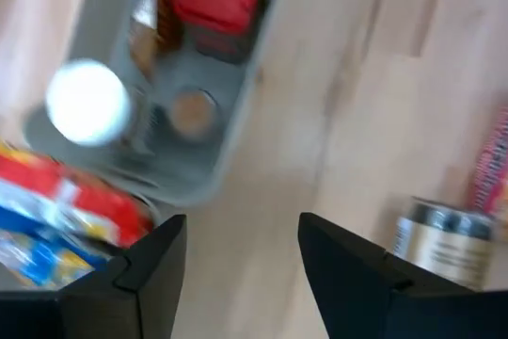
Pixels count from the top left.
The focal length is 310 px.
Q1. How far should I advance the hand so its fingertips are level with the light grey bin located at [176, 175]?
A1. 154 mm.

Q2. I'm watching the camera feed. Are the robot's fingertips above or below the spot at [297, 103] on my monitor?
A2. Below.

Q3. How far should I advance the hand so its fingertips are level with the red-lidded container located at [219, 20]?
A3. 106 mm.

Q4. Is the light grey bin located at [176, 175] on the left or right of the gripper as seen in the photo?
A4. Left.

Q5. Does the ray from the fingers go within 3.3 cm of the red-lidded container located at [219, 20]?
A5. No.

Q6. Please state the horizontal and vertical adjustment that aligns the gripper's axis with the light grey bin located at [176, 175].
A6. Left by 45 mm, then down by 39 mm.

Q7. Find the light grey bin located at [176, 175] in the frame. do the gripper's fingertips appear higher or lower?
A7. Lower.

